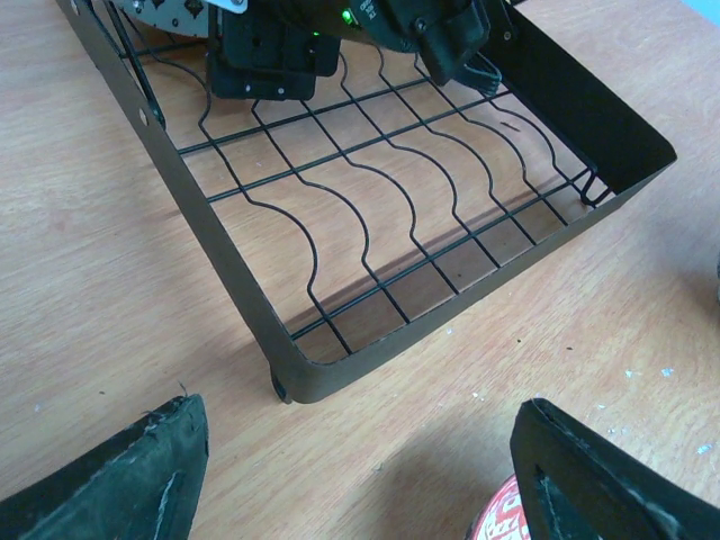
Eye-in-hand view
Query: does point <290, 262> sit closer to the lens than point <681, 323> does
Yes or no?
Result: Yes
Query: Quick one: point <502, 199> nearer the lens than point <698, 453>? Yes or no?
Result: No
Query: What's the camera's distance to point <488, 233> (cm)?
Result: 30.1 cm.
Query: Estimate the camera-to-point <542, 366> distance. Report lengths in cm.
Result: That's 25.9 cm.
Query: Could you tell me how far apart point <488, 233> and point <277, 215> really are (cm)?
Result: approx 14.3 cm
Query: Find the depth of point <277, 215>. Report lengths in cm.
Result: It's roughly 27.1 cm from the lens.
